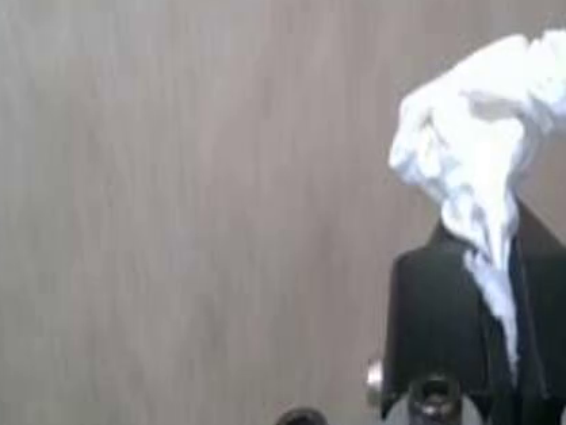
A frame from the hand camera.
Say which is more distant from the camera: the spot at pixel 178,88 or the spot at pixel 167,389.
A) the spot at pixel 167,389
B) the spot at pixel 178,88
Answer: B
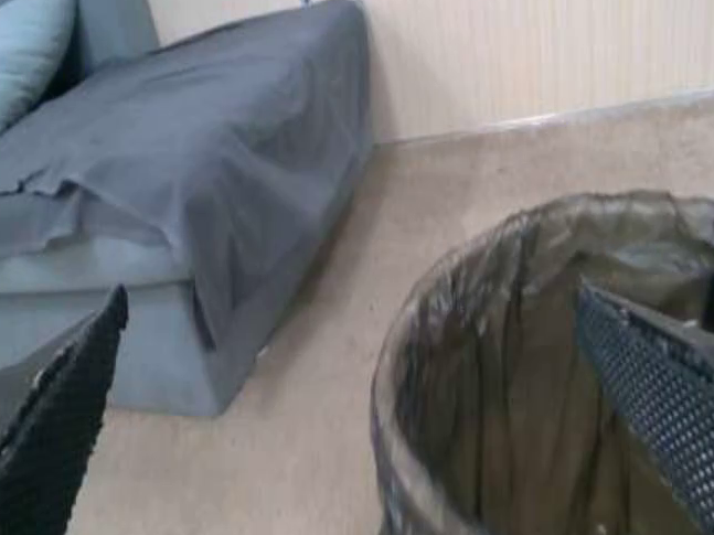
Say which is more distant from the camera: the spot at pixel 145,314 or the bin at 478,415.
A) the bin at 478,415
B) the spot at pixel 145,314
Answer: B
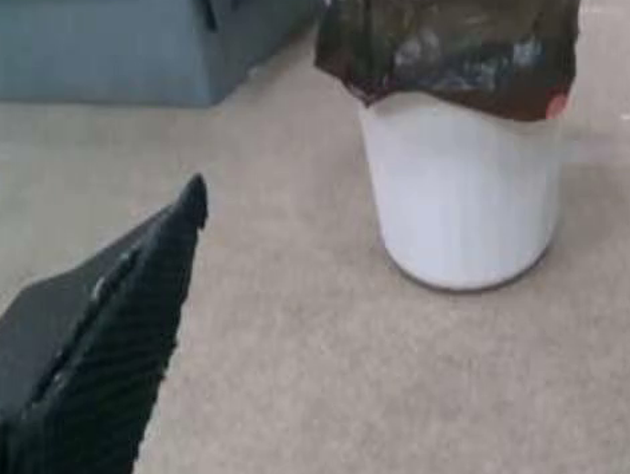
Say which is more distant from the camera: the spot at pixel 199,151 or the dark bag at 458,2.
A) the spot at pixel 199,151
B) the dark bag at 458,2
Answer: A
